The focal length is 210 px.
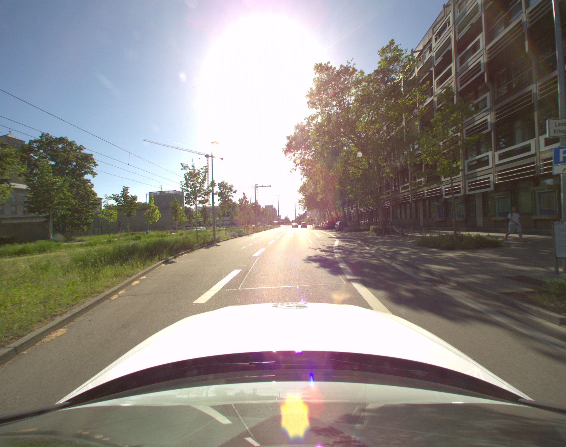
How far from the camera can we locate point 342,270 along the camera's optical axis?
653 cm

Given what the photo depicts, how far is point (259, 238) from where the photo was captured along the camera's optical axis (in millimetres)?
20107

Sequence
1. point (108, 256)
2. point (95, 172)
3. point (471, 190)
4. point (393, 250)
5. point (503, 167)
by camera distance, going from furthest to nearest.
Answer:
point (95, 172), point (471, 190), point (503, 167), point (393, 250), point (108, 256)

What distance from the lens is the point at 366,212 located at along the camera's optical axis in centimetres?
5027

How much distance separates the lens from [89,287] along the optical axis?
489cm

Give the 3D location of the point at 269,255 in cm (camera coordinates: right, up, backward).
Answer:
(-82, -155, -988)

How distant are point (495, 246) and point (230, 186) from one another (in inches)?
828

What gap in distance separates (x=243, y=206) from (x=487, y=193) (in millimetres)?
26810

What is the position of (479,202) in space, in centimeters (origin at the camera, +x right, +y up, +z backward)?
(1517, 156, -1667)

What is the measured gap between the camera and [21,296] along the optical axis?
4.32 m

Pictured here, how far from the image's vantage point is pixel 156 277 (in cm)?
621

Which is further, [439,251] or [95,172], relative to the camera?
[95,172]

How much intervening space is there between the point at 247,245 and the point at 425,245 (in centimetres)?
1069

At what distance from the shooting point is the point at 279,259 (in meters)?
8.83

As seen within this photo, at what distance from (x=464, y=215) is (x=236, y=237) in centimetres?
2142

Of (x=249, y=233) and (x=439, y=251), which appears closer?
(x=439, y=251)

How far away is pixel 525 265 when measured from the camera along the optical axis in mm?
5903

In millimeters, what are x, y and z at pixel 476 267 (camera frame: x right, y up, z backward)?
(5415, -1281, -6055)

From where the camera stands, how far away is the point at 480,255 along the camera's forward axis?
295 inches

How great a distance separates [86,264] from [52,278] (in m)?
1.45

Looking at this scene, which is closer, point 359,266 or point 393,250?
point 359,266

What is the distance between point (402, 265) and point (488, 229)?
46.9ft

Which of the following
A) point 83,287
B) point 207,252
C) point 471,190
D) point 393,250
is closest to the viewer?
point 83,287
